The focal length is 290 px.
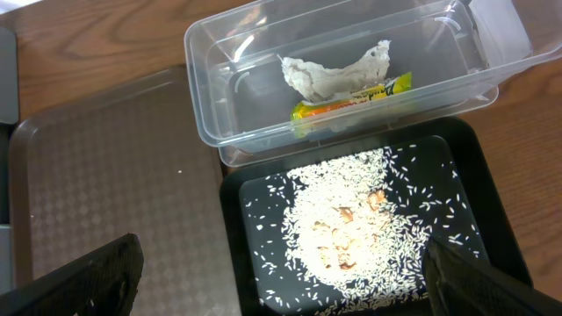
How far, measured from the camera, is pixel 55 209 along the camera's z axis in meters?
0.38

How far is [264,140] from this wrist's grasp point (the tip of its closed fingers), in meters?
0.19

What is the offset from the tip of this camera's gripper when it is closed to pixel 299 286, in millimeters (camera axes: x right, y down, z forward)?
(24, 111, 224)

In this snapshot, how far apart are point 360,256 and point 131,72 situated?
39.1 centimetres

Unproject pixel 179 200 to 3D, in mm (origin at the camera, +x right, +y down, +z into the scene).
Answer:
(-125, 55, 359)

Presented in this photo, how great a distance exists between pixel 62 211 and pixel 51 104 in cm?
16.2

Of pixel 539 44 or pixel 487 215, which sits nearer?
pixel 539 44

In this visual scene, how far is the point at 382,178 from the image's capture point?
0.33m

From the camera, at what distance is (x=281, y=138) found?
0.29 metres

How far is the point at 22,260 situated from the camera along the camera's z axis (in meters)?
0.37

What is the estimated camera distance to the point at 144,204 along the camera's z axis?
1.199 ft

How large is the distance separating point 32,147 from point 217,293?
1.120ft

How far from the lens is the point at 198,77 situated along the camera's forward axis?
280 mm

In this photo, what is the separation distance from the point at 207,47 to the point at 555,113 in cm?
39.0

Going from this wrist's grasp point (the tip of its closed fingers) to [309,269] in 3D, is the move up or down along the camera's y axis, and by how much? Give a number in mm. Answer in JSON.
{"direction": "down", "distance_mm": 92}

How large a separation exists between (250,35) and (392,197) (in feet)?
0.81

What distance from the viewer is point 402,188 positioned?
32.1 centimetres

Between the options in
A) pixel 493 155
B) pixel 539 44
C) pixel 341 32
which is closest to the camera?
pixel 539 44

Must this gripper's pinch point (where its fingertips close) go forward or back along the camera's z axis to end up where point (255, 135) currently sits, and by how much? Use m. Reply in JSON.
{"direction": "forward", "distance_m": 0.161}

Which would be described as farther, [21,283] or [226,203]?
[21,283]

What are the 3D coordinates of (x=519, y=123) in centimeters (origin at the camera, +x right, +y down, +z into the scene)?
(27.1, -3.8, 31.7)

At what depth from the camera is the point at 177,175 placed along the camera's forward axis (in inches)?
14.38

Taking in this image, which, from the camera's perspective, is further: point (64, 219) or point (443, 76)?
point (64, 219)

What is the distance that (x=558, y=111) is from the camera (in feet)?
1.03

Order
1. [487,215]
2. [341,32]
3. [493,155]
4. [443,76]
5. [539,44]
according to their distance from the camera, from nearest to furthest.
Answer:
[539,44], [487,215], [493,155], [443,76], [341,32]

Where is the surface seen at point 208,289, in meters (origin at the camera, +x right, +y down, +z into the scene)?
(-0.082, 0.156, 0.334)

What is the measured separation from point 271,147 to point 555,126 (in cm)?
31.3
